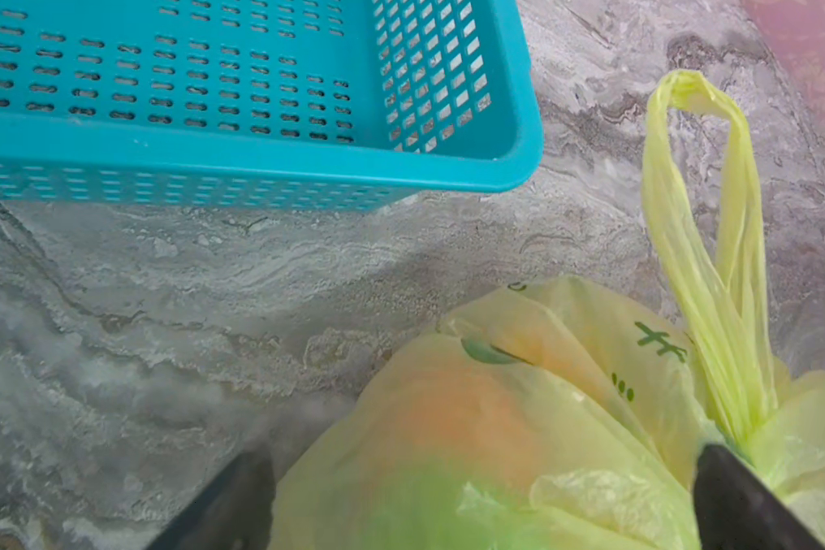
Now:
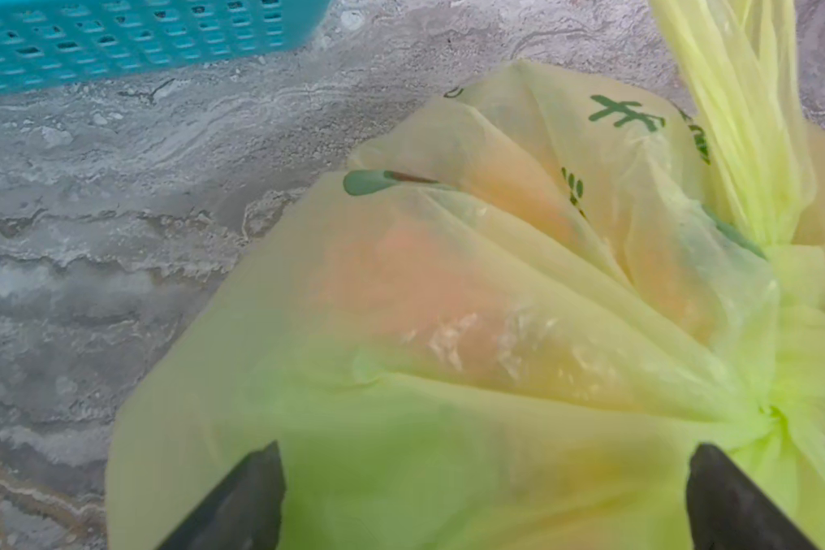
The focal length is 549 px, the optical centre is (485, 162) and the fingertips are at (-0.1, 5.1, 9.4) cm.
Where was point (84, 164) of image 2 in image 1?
[184, 277]
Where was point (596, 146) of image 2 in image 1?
[644, 366]
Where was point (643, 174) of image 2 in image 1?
[681, 396]
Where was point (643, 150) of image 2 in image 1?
[680, 378]
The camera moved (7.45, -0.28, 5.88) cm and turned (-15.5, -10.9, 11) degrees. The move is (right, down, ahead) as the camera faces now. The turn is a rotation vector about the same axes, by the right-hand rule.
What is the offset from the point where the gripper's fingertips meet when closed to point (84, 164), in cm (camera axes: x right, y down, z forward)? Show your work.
In image 1: (184, 277)
Lens distortion: small
Without the rotation = (184, 277) rotated by (15.5, 10.9, -11) degrees = (325, 164)
Parallax in x = 325 − 84 = 241 px
Pixels from centre = 325 − 485 = -160 px
Depth = (focal length × move right − pixels from centre × move ahead) / parallax = (549 × 7.45 − (-160) × 5.88) / 241 = (4090.05 − (-940.8)) / 241 = 5030.85 / 241 = 20.9 cm
Right of the camera = (x − centre x) × depth / focal length = (84 − 485) × 20.9 / 549 = -15.3 cm
Down from the camera = (y − centre y) × depth / focal length = (164 − 162) × 20.9 / 549 = 0.1 cm
Offset = (right, down, depth) − fingertips = (-15.3, 0.1, 20.9) − (-0.1, 5.1, 9.4) = (-15.2, -5.0, 11.5) cm
Between the fingers? no
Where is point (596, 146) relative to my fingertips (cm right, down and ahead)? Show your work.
In image 1: (644, 366)
Lens distortion: small
Without the rotation = (644, 366) rotated by (15.5, 10.9, -11) degrees = (776, 175)
Parallax in x = 776 − 596 = 180 px
Pixels from centre = 776 − 485 = 291 px
Depth = (focal length × move right − pixels from centre × move ahead) / parallax = (549 × 7.45 − 291 × 5.88) / 180 = (4090.05 − 1711.08) / 180 = 2378.97 / 180 = 13.2 cm
Right of the camera = (x − centre x) × depth / focal length = (596 − 485) × 13.2 / 549 = 2.7 cm
Down from the camera = (y − centre y) × depth / focal length = (146 − 162) × 13.2 / 549 = -0.4 cm
Offset = (right, down, depth) − fingertips = (2.7, -0.4, 13.2) − (-0.1, 5.1, 9.4) = (2.8, -5.5, 3.8) cm
Between the fingers? no
